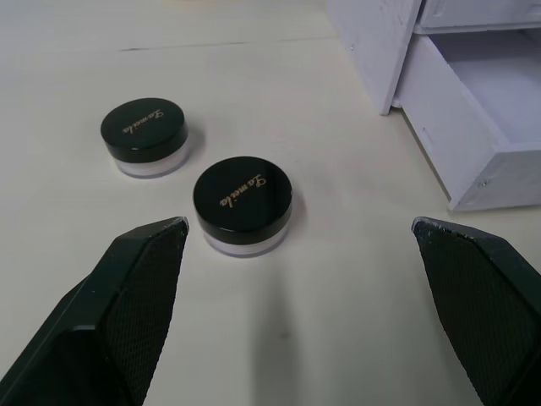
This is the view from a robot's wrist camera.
> For someone standing behind the camera and looking the same way, is the drawer @ x=455, y=86 to their right or left?
A) left B) right
B
> Someone sees this photo directly on a screen. Which half, right or left, should they look at to find the drawer @ x=455, y=86?
A) left B) right
B
